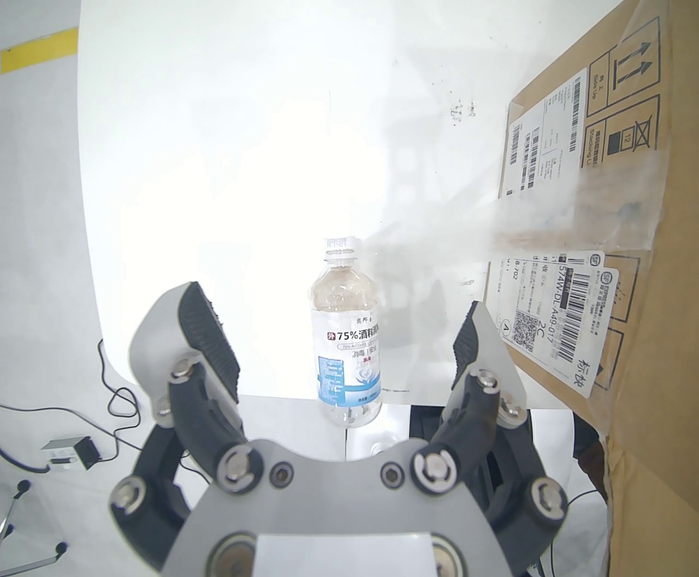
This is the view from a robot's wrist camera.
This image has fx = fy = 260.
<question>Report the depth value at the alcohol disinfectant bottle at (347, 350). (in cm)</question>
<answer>22 cm</answer>
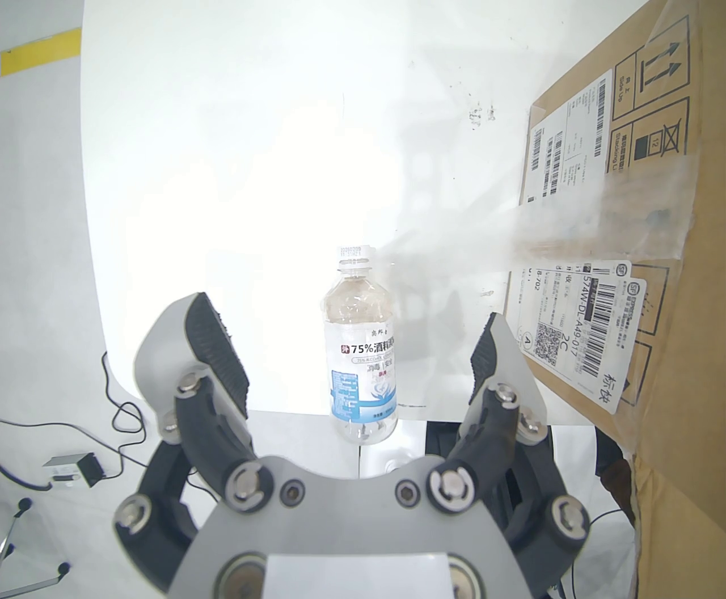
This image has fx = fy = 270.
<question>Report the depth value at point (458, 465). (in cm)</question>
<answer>6 cm</answer>
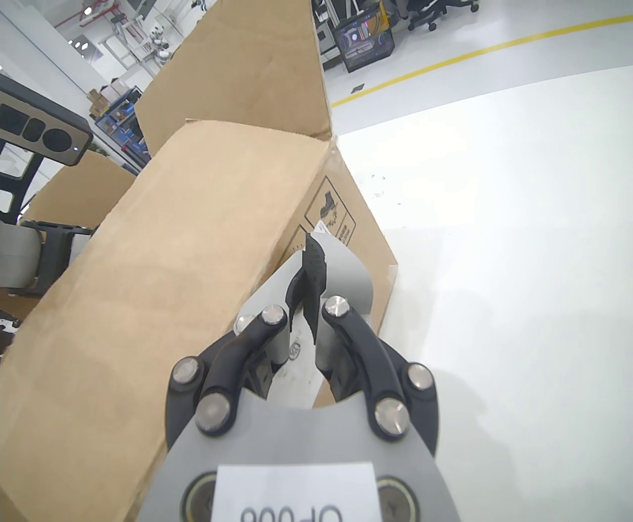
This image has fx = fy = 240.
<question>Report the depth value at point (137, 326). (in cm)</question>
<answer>12 cm</answer>
